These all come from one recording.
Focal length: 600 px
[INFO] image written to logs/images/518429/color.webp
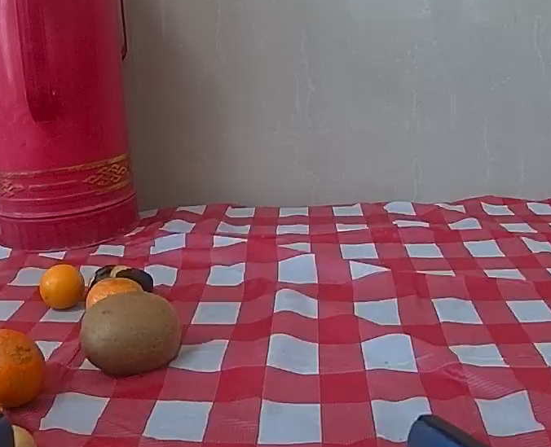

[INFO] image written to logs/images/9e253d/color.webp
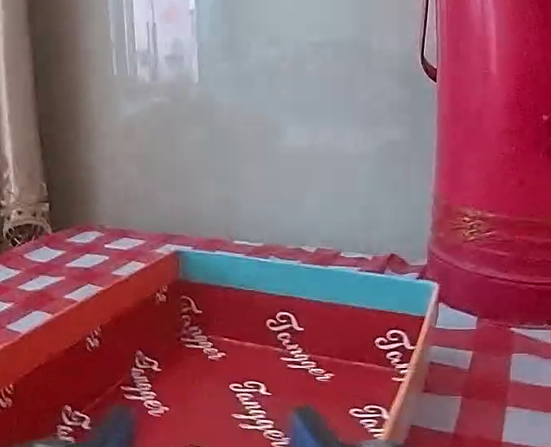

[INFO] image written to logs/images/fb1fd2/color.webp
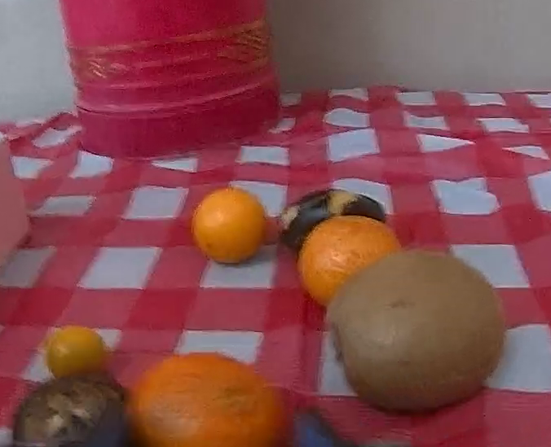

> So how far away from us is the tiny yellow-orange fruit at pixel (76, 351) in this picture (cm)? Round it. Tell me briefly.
Roughly 20 cm.
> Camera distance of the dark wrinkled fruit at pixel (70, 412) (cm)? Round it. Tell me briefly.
Its depth is about 16 cm.
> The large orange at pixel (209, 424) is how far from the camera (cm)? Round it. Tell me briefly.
14 cm.
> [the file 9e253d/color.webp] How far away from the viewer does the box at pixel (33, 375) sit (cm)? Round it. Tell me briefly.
Roughly 27 cm from the viewpoint.
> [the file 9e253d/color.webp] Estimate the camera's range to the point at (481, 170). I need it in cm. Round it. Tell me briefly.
Approximately 41 cm.
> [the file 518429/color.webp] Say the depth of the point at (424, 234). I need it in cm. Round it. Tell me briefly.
55 cm, roughly.
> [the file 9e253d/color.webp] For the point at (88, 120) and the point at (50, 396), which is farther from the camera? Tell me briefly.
It would be the point at (88, 120).
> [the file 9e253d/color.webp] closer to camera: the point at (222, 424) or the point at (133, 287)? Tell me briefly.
It's the point at (222, 424).
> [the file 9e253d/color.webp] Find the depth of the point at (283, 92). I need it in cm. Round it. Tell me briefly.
Approximately 61 cm.
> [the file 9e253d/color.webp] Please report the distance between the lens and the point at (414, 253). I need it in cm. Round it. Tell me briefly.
That's 58 cm.
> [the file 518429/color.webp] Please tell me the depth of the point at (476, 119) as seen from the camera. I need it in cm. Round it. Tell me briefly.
Depth: 66 cm.
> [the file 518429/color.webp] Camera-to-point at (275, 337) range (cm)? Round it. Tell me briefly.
Around 37 cm.
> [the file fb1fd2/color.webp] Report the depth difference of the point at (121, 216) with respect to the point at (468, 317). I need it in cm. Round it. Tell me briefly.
Around 15 cm deeper.
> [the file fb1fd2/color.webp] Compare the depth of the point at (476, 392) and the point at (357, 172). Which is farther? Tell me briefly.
the point at (357, 172)
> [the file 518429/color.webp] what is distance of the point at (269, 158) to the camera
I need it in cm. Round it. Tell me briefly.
It's about 68 cm away.
